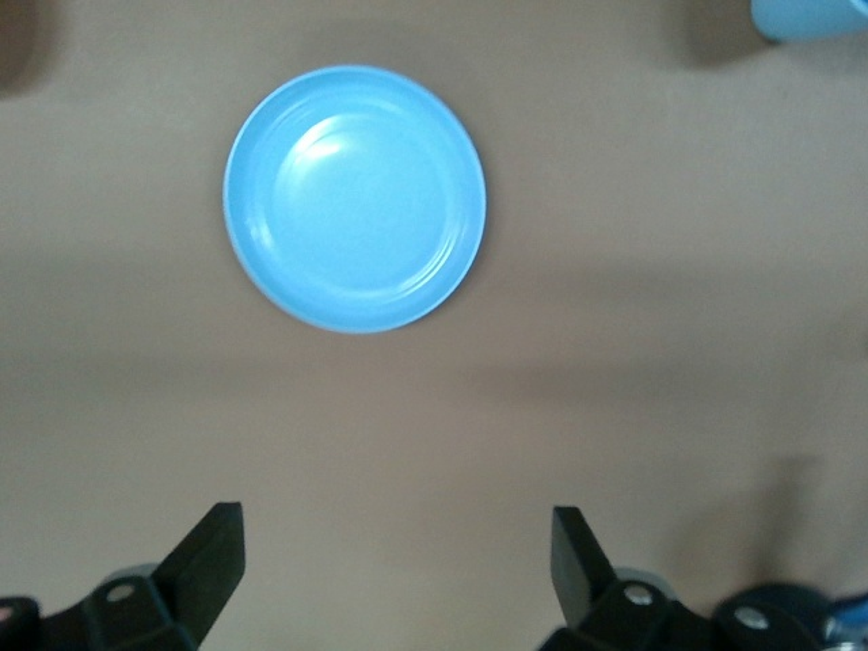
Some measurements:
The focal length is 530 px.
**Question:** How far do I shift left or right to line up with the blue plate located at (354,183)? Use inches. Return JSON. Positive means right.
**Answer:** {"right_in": -2.0}

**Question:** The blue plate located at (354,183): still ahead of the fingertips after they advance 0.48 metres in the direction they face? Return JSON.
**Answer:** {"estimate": false}

